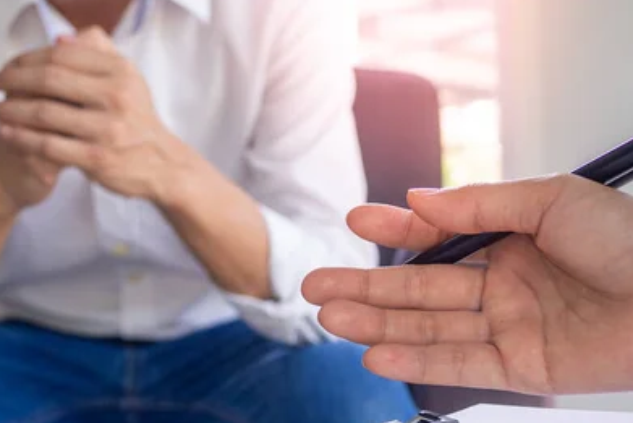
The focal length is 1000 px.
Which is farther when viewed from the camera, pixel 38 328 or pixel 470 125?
pixel 470 125

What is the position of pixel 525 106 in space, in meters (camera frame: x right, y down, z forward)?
(0.22, -0.11, 1.09)

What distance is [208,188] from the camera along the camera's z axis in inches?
30.6

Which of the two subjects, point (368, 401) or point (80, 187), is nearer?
point (368, 401)

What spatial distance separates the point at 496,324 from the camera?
44 centimetres

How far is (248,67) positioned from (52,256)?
0.82ft

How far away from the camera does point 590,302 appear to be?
431 mm

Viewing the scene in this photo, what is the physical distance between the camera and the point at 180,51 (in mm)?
944

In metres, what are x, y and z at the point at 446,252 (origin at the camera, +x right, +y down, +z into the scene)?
(0.06, 0.02, 0.45)

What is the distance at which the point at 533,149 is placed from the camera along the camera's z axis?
1.08 metres

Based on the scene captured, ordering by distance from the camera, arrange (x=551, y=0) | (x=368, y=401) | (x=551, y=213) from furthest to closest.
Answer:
1. (x=551, y=0)
2. (x=368, y=401)
3. (x=551, y=213)

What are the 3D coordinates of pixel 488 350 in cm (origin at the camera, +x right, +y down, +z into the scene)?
(7, 6, 42)

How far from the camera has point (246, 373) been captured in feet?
2.59

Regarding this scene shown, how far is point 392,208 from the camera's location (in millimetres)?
463

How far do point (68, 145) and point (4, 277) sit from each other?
230 millimetres

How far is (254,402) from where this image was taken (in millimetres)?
758

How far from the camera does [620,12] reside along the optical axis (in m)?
1.02

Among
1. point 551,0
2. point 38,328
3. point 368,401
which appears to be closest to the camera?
point 368,401

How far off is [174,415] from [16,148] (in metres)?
0.25

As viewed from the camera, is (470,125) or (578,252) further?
(470,125)

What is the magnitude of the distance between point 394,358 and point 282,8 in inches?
22.9

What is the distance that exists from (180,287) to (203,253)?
0.13 metres

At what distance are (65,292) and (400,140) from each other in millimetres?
393
